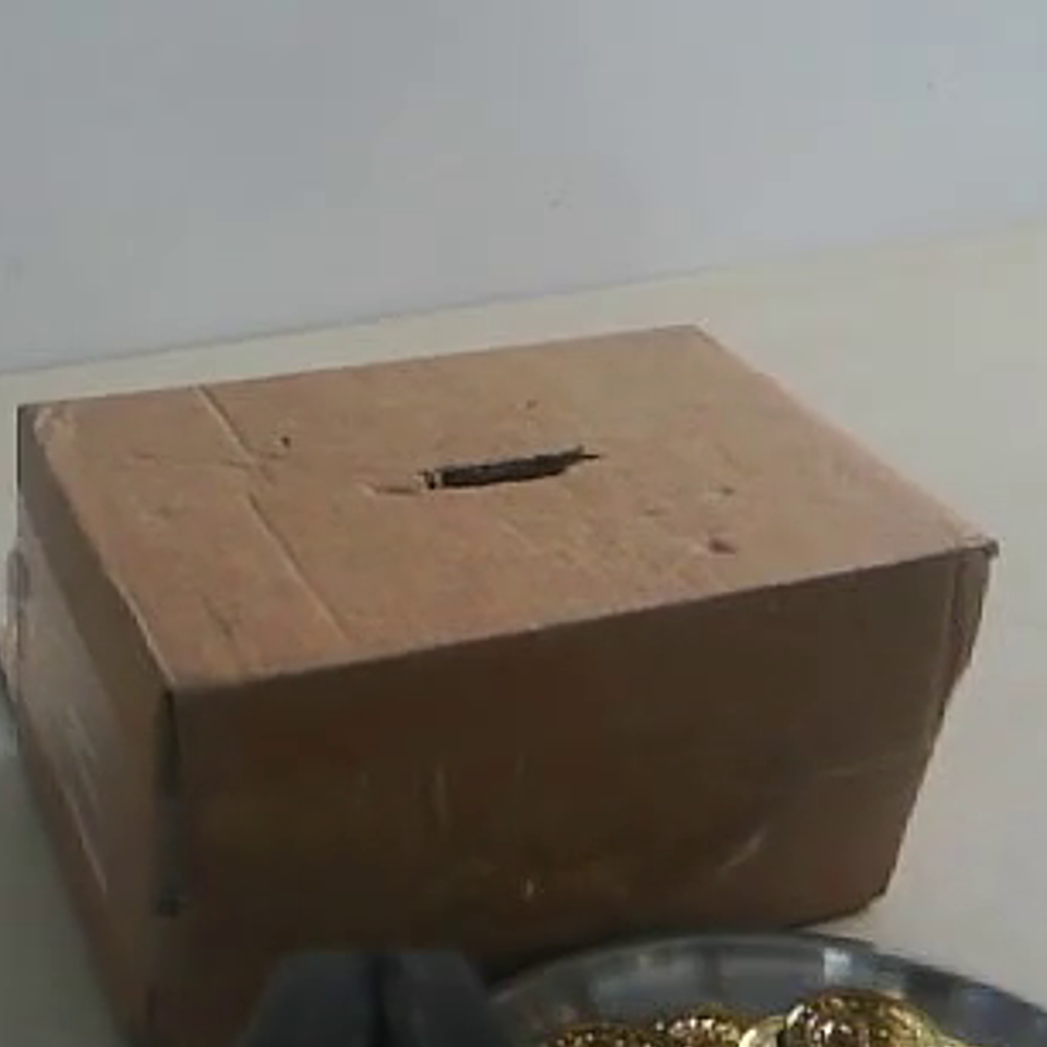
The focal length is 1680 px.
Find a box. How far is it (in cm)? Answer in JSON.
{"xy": [511, 651], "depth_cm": 33.6}
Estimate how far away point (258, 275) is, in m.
0.717
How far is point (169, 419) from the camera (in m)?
0.411
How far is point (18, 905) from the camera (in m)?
0.415
